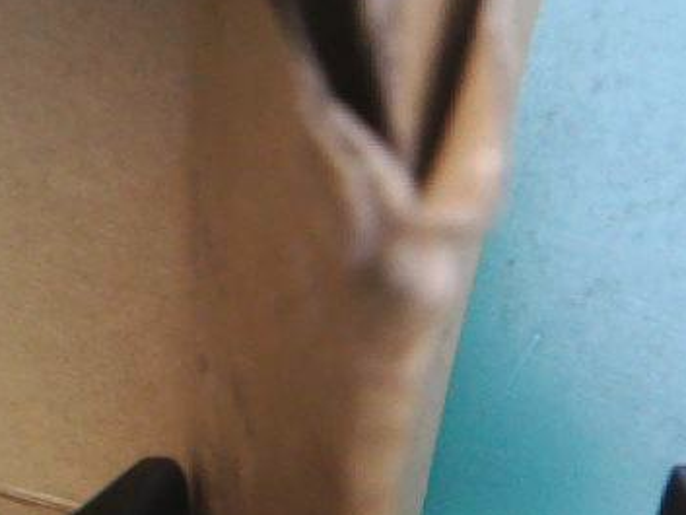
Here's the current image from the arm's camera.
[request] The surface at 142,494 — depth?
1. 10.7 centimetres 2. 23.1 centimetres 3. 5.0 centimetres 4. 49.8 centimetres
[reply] 1
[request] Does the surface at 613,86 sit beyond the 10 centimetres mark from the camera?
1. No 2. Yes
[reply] 2
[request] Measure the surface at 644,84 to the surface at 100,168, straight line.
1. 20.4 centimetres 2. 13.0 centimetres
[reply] 2
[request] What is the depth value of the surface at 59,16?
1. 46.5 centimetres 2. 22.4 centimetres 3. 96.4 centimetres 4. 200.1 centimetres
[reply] 2
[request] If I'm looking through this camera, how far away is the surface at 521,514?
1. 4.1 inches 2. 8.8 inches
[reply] 2
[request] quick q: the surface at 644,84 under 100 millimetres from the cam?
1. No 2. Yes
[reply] 1
